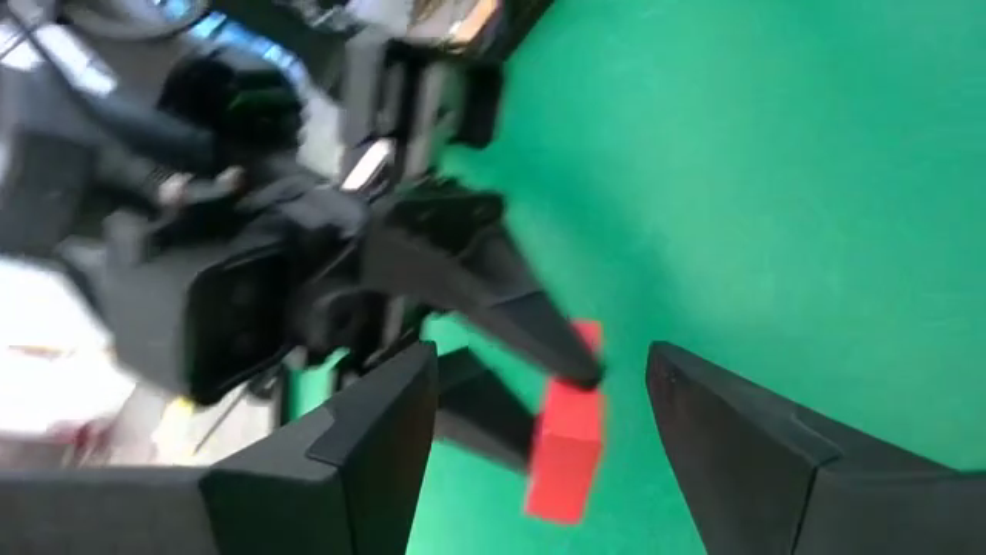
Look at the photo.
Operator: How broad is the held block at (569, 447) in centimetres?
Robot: 1.8 cm
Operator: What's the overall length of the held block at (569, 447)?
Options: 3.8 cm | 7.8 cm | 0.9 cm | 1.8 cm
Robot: 3.8 cm
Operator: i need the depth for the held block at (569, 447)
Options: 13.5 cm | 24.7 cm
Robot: 13.5 cm
